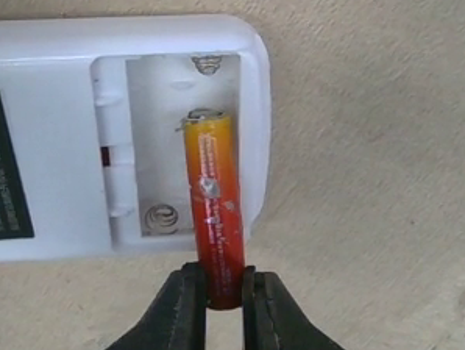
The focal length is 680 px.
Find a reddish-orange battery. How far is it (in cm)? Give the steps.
Pixel: (206, 125)
Opposite edges: (206, 110), (227, 309)
Apparent size = √((227 - 206)² + (309 - 110)²) = 200 px
Real size ≈ 4.3 cm
Depth = focal length × real size / apparent size = 680 × 4.3 / 200 = 14.6 cm
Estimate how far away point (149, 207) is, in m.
0.147
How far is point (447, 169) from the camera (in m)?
0.166
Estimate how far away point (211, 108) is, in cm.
14.0
